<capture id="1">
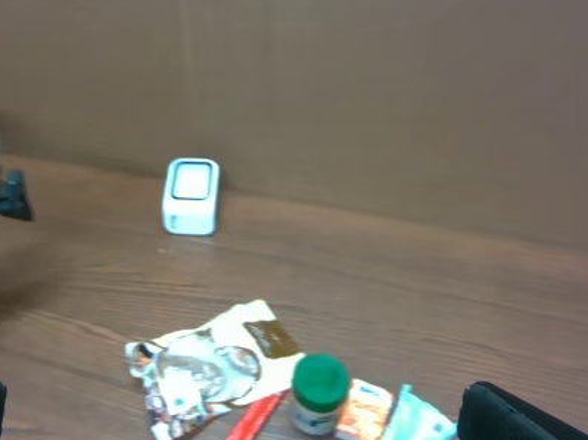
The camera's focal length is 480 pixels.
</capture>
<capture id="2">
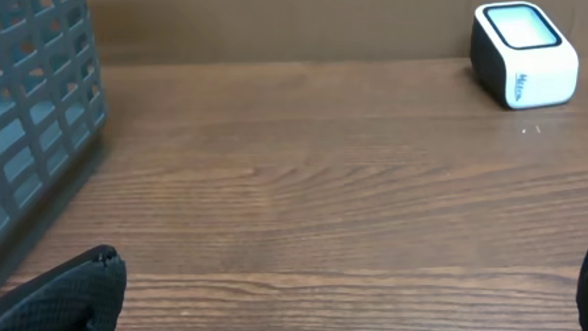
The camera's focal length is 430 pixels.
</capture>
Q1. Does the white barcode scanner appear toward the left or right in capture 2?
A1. right

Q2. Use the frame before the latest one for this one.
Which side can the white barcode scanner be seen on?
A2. left

